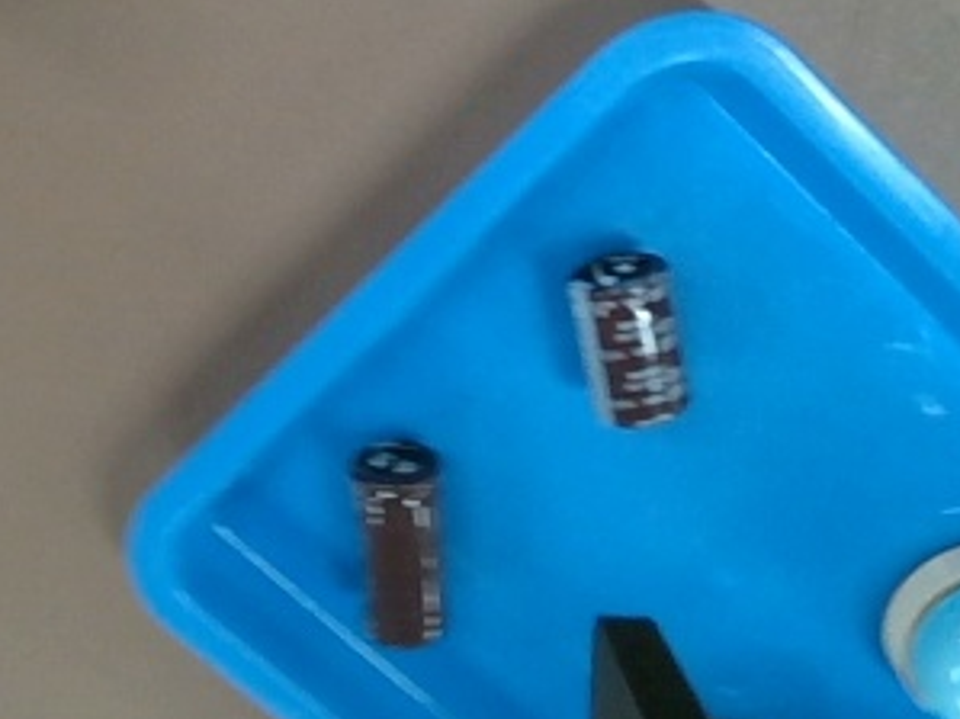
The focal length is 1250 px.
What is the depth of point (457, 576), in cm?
42.4
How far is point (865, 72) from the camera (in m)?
0.365
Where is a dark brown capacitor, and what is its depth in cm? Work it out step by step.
Location: (390, 473)
Endpoints: (394, 441), (399, 646)
Size in the image = √((399 − 394)² + (646 − 441)²) = 205 px
True size ≈ 6.7 cm
Distance from the camera = focal length × true size ÷ size in the image = 1250 × 6.7 ÷ 205 = 40.9 cm
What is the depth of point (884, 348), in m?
0.387
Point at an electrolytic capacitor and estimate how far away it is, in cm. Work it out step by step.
Location: (618, 296)
Endpoints: (615, 256), (642, 424)
Size in the image = √((642 − 615)² + (424 − 256)²) = 170 px
True size ≈ 5.0 cm
Distance from the camera = focal length × true size ÷ size in the image = 1250 × 5.0 ÷ 170 = 36.8 cm
